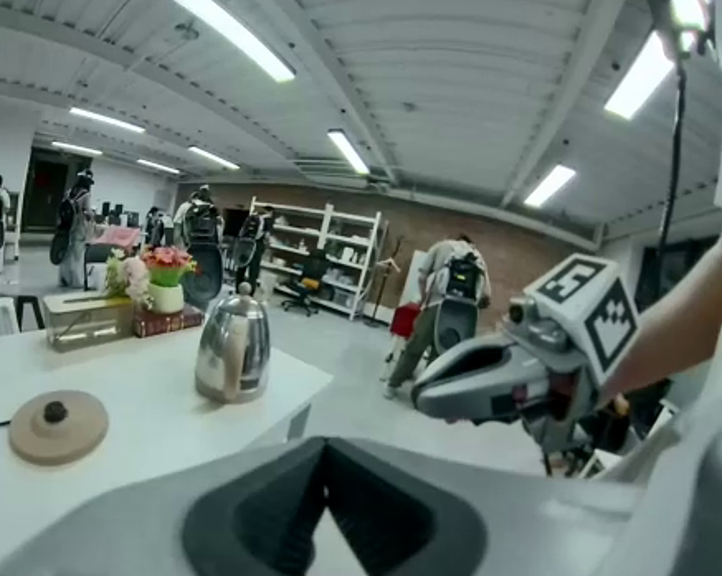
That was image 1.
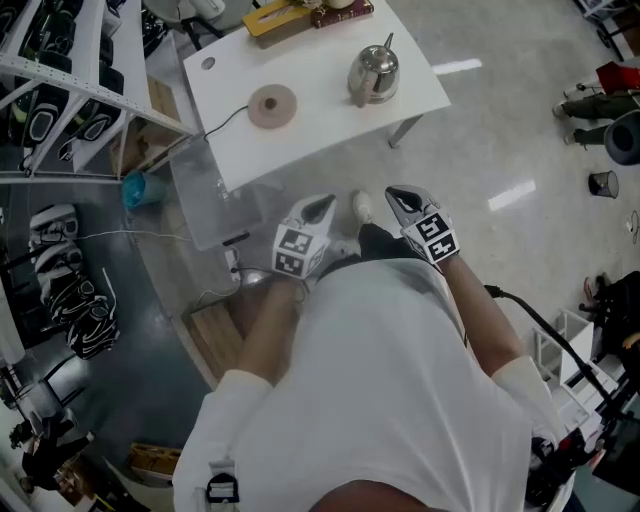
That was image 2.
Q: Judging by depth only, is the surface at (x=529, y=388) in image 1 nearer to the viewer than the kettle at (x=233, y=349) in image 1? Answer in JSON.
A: {"estimate": true}
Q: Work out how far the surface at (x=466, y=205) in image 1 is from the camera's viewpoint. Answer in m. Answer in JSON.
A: {"estimate_m": 4.30}
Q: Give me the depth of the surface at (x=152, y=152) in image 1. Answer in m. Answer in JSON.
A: {"estimate_m": 4.23}
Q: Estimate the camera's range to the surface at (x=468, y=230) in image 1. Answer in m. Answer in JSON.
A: {"estimate_m": 4.46}
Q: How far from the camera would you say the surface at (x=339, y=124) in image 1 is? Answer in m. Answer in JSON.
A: {"estimate_m": 3.26}
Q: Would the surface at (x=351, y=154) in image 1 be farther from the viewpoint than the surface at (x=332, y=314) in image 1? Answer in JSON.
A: {"estimate": false}
